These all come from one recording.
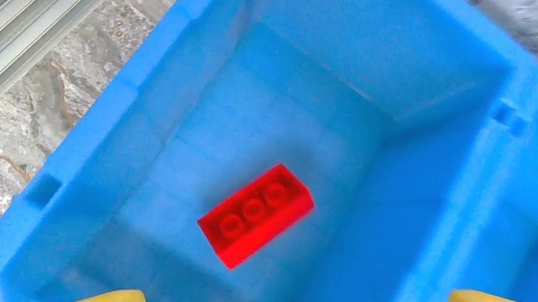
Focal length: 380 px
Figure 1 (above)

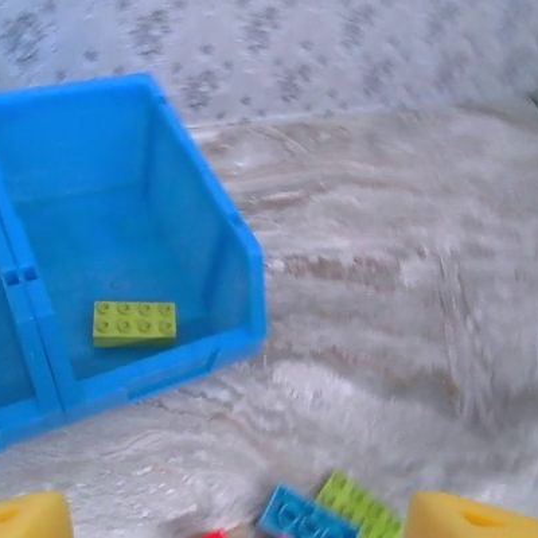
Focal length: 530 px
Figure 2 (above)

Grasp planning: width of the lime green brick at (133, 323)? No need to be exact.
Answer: 4 cm
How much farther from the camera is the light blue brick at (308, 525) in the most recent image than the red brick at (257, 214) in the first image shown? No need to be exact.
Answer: 14 cm
